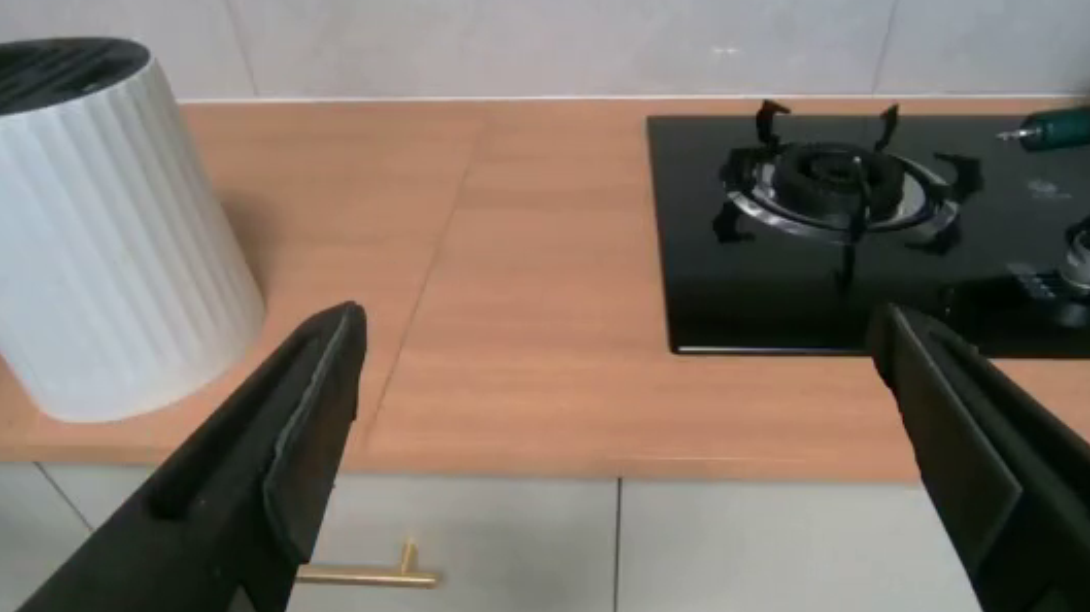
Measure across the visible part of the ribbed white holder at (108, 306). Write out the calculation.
True size: about 19.1 cm
Opposite edges: (25, 115), (153, 409)
Size in the image = sqrt((153 - 25)^2 + (409 - 115)^2) = 321 px
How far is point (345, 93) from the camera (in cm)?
88.5
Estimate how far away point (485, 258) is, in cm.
54.2
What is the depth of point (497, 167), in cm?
65.3
